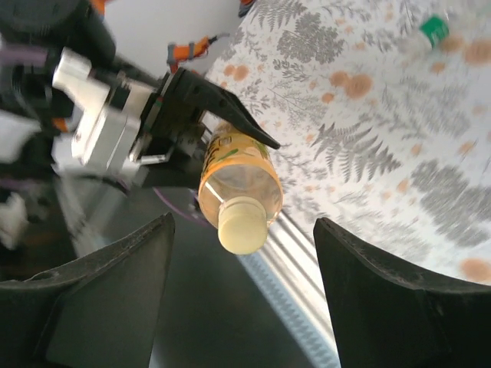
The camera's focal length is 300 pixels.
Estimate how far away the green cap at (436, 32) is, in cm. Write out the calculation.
True size ≈ 3.7 cm
Edge pixels: (428, 19), (442, 40)
Size in the image = √((442 - 428)² + (40 - 19)²) = 25 px
Distance from the camera = focal length · true size / size in the image = 300 · 3.7 / 25 = 44.4 cm
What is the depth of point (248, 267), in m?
0.59
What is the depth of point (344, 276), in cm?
10.6
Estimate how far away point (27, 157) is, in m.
0.46
